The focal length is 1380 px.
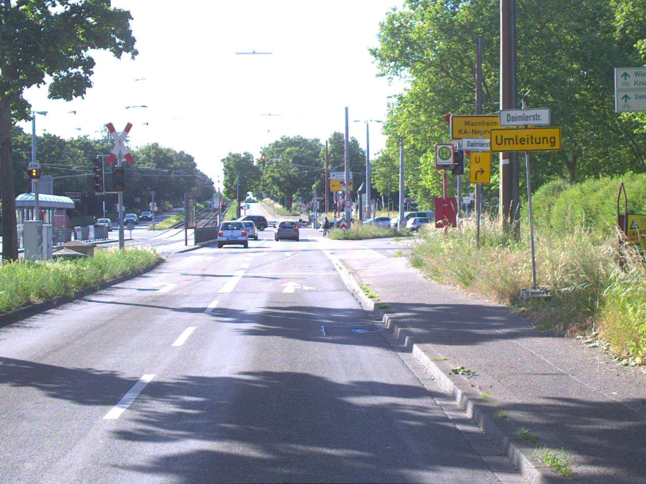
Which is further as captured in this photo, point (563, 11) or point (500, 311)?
point (563, 11)

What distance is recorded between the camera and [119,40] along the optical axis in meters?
27.1

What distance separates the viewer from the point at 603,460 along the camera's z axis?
8335 millimetres

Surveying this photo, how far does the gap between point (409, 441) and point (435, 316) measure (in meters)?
10.4

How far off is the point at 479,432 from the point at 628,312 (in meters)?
4.22

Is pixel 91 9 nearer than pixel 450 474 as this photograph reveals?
No

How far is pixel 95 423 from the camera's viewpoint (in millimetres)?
10508

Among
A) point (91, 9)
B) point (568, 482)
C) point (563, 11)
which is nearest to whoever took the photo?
point (568, 482)

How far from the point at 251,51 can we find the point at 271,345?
42848 millimetres

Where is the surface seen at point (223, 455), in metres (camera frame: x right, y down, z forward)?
(-0.65, 1.39, 9.08)

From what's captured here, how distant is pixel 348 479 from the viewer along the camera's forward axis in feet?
27.2

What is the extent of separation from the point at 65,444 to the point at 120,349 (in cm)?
691

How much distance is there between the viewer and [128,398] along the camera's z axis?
1199 cm

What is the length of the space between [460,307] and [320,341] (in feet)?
15.1

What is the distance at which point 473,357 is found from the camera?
14451 millimetres

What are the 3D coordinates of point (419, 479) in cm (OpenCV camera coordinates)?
(58, 142, 832)

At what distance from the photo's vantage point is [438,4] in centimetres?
7996

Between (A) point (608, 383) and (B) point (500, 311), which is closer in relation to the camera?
(A) point (608, 383)

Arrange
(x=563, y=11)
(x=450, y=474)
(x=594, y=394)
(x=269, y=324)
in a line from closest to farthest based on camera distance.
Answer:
(x=450, y=474)
(x=594, y=394)
(x=269, y=324)
(x=563, y=11)

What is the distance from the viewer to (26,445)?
9598mm

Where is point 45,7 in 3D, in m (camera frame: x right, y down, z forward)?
(-5.53, -4.65, 27.52)

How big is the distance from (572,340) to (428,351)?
166 cm

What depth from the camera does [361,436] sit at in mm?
9909
